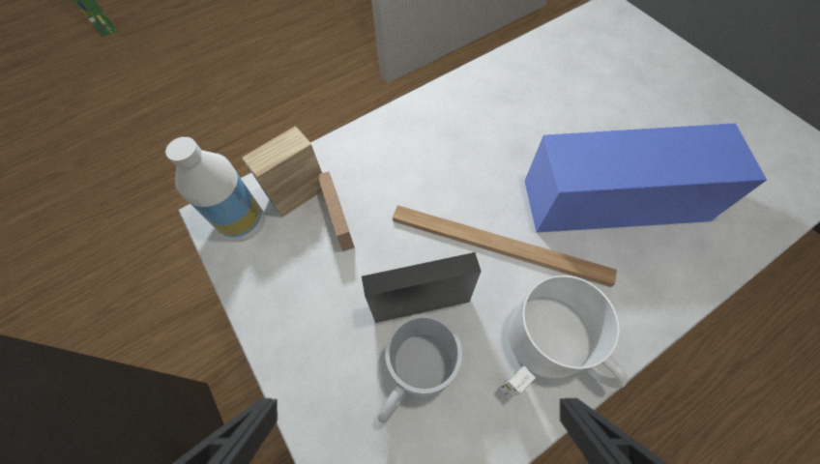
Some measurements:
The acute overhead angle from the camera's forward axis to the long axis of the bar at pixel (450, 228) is 68 degrees.
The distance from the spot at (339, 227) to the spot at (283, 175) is 9.5cm.
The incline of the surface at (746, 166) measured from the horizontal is 0 degrees.
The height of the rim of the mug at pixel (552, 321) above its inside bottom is 7.0cm.
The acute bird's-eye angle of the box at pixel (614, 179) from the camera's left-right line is 3 degrees.
